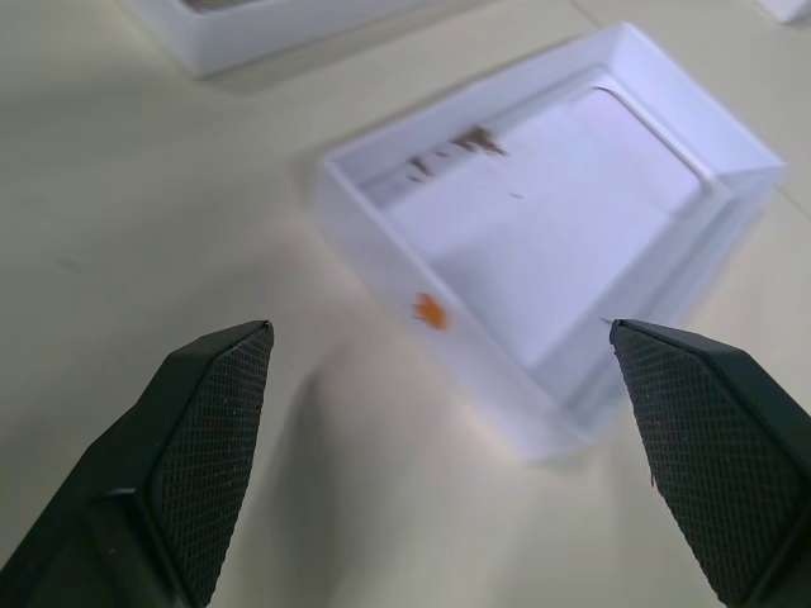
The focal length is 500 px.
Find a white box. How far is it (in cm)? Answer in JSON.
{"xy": [578, 190], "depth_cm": 20.3}
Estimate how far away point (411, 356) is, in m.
0.141
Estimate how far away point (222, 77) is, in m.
0.167
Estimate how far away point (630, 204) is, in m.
0.212
